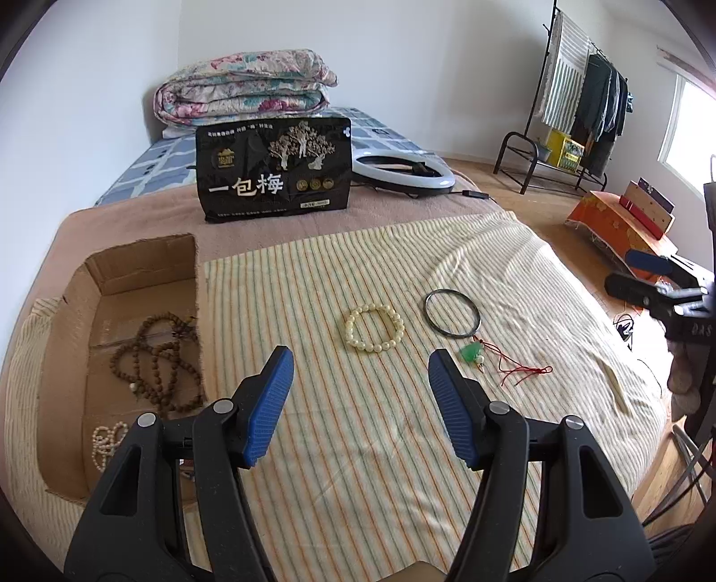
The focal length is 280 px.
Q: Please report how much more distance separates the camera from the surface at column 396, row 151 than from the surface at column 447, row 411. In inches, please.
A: 22.1 inches.
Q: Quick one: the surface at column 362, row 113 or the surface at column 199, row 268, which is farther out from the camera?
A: The surface at column 362, row 113.
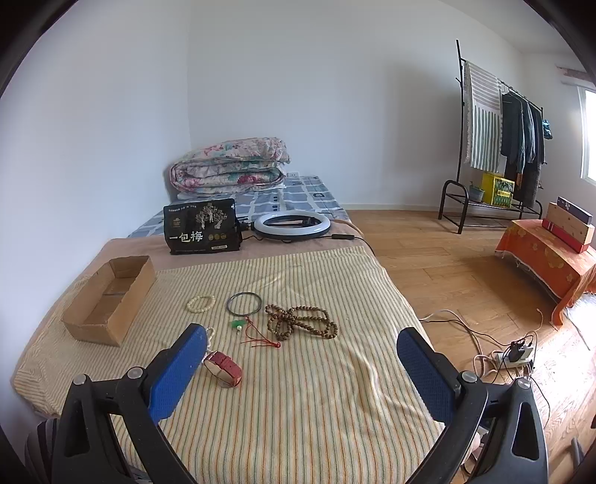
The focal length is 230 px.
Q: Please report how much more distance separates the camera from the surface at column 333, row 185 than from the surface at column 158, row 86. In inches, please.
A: 36.4 inches.
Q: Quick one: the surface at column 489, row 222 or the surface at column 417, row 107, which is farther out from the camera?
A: The surface at column 489, row 222.
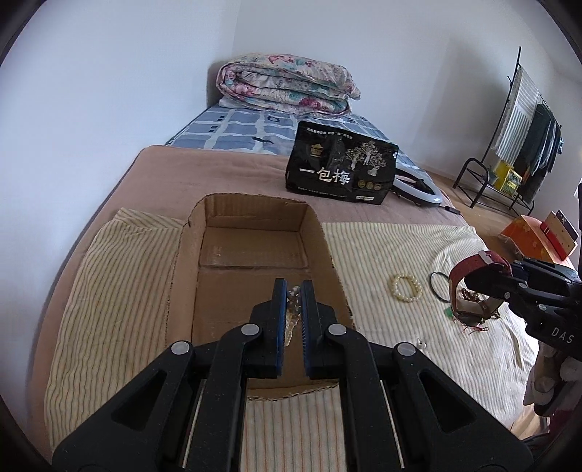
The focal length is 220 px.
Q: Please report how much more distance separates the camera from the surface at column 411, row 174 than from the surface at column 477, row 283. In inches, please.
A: 22.3 inches.
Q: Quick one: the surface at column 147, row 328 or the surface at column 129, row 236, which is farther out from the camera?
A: The surface at column 129, row 236.
